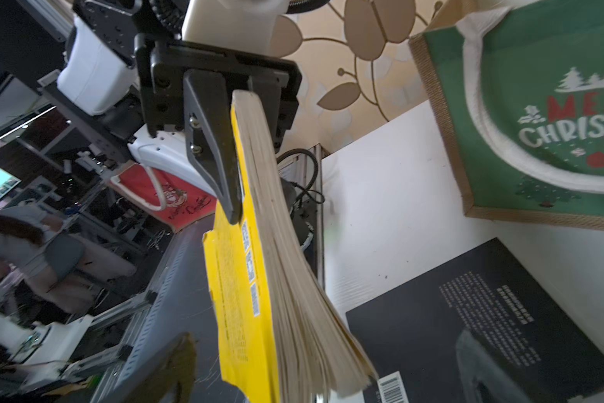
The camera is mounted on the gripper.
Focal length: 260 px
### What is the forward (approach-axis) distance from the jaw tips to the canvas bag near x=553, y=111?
17.8cm

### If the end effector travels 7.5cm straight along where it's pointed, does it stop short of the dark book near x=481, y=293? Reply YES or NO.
YES

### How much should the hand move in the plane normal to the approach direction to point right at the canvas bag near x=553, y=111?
right: 20.4cm, up: 5.0cm

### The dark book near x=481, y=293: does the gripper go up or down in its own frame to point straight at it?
down

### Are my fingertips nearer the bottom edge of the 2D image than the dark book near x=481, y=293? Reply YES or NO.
YES

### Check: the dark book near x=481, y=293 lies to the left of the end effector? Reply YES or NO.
NO

